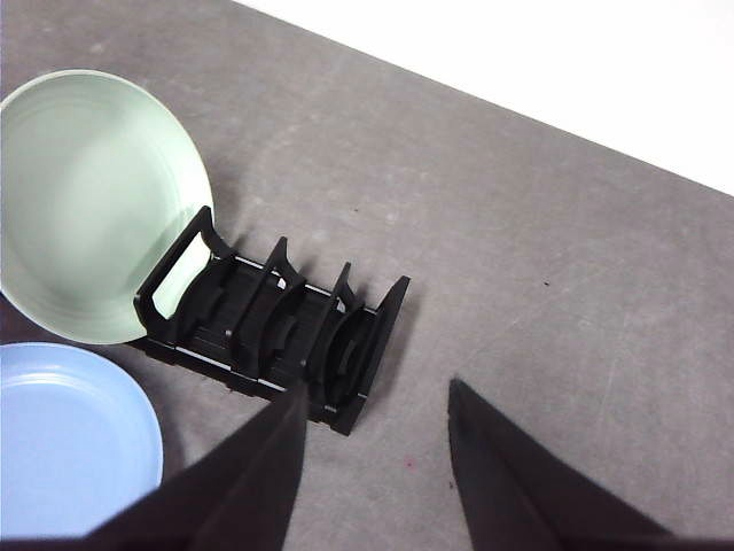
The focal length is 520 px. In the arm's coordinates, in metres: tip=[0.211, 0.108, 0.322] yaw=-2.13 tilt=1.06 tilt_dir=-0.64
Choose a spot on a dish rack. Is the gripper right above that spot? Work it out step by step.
Dish rack: pixel (241, 338)
Going straight down, the gripper lands: below the picture
Error right in the picture ~ -0.073 m
Error up in the picture ~ 0.177 m
Picture right, in the arm's axes = (cos(yaw), sin(yaw)) = (cos(-2.13), sin(-2.13)) = (-0.531, -0.848)
Picture up, in the arm's axes = (-sin(yaw), cos(yaw)) = (0.848, -0.531)
Move = error right * picture right + error up * picture up = -0.073 * (-0.531, -0.848) + 0.177 * (0.848, -0.531) = (0.189, -0.032) m
New position = tip + move = (0.211, 0.108) + (0.189, -0.032) = (0.400, 0.076) m
Distance to move = sqrt(0.189**2 + (-0.032)**2) = 0.192 m
Lined up (within 0.02 m)? 0.192 >= 0.02, so no
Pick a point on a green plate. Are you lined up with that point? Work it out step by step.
Green plate: pixel (106, 180)
Going straight down, the gripper lands: below the picture
Error right in the picture ~ -0.187 m
Error up in the picture ~ 0.258 m
Picture right, in the arm's axes = (cos(yaw), sin(yaw)) = (cos(-2.13), sin(-2.13)) = (-0.531, -0.848)
Picture up, in the arm's axes = (-sin(yaw), cos(yaw)) = (0.848, -0.531)
Move = error right * picture right + error up * picture up = -0.187 * (-0.531, -0.848) + 0.258 * (0.848, -0.531) = (0.318, 0.022) m
New position = tip + move = (0.211, 0.108) + (0.318, 0.022) = (0.529, 0.130) m
Distance to move = sqrt(0.318**2 + 0.022**2) = 0.319 m
Lined up (within 0.02 m)? 0.319 >= 0.02, so no
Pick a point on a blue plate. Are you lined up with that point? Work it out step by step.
Blue plate: pixel (80, 448)
Going straight down, the gripper lands: below the picture
Error right in the picture ~ -0.172 m
Error up in the picture ~ 0.084 m
Picture right, in the arm's axes = (cos(yaw), sin(yaw)) = (cos(-2.13), sin(-2.13)) = (-0.531, -0.848)
Picture up, in the arm's axes = (-sin(yaw), cos(yaw)) = (0.848, -0.531)
Move = error right * picture right + error up * picture up = -0.172 * (-0.531, -0.848) + 0.084 * (0.848, -0.531) = (0.163, 0.101) m
New position = tip + move = (0.211, 0.108) + (0.163, 0.101) = (0.374, 0.209) m
Distance to move = sqrt(0.163**2 + 0.101**2) = 0.192 m
Lined up (within 0.02 m)? 0.192 >= 0.02, so no
